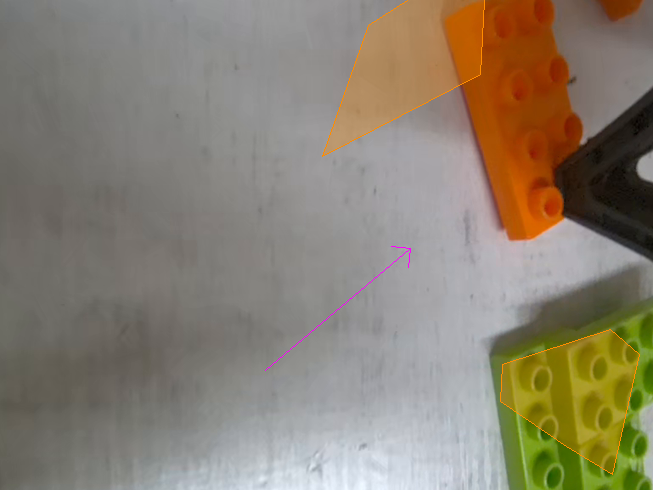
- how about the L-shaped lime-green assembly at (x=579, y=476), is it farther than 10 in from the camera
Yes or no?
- No.
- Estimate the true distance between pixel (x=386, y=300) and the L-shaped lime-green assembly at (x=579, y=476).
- Estimated: 3.4 in.
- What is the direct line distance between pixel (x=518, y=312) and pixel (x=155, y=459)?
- Looks like 4.5 in.
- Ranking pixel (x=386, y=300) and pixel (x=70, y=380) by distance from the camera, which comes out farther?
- I think pixel (x=386, y=300).
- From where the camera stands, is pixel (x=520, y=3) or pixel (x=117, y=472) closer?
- That's pixel (x=117, y=472).
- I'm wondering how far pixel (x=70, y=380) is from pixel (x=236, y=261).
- That's roughly 1.7 in.
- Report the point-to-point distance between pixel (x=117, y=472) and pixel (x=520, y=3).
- Straight line: 6.1 in.
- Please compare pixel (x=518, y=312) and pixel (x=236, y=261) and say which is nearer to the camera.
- Closer: pixel (x=236, y=261)
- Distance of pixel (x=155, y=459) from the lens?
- Pixel (x=155, y=459) sits about 5.3 in away.
